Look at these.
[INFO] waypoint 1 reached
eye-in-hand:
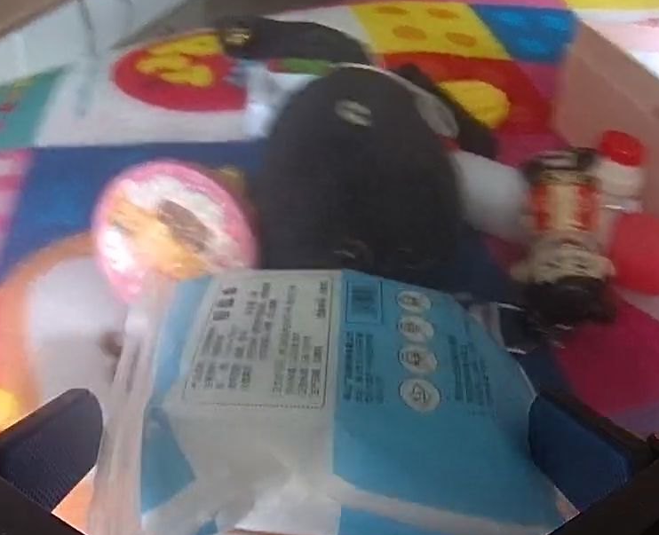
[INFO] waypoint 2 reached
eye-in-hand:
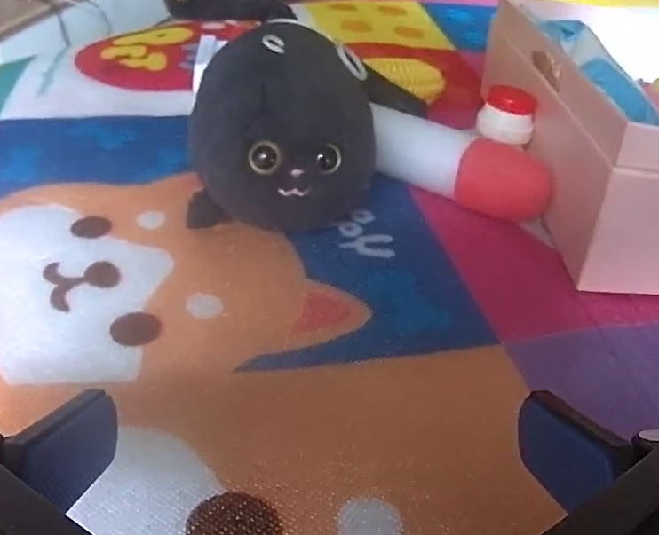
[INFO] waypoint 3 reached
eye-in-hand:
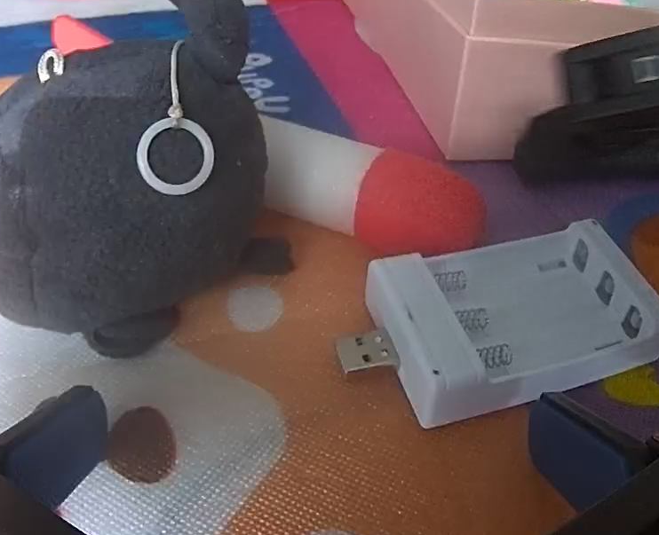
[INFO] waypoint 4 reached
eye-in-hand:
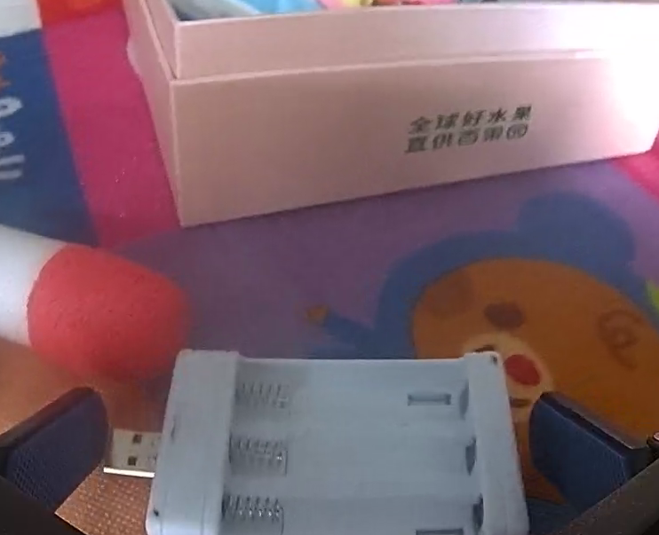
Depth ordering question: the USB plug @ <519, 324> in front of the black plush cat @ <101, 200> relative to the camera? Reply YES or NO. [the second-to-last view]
NO
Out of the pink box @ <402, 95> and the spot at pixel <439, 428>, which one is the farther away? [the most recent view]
The pink box @ <402, 95>, by depth.
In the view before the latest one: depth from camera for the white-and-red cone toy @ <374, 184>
That's 19.5 cm.
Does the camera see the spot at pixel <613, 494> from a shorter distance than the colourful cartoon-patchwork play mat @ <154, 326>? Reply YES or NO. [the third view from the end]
YES
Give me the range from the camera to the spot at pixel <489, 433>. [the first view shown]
About 12.2 cm.
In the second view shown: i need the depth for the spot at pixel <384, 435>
Roughly 18.0 cm from the viewpoint.
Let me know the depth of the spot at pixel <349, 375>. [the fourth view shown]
It's about 14.0 cm away.
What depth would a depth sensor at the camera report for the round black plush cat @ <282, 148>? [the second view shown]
It's 21.6 cm away.
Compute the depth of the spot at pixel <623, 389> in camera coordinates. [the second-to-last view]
Estimated at 17.1 cm.
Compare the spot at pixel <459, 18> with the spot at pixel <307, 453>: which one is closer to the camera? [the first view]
It's the spot at pixel <307, 453>.
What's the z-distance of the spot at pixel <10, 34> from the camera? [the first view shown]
It's roughly 130.7 cm from the lens.
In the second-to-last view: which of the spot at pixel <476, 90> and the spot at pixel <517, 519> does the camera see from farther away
The spot at pixel <476, 90> is the farther one.
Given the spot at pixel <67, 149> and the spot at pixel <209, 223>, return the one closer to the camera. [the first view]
The nearer one is the spot at pixel <209, 223>.
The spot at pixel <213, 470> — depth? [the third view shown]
14.9 cm from the camera.
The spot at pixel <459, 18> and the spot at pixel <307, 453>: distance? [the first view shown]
About 43.1 cm.
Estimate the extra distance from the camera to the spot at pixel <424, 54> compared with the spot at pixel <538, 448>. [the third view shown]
It's 13.1 cm deeper.
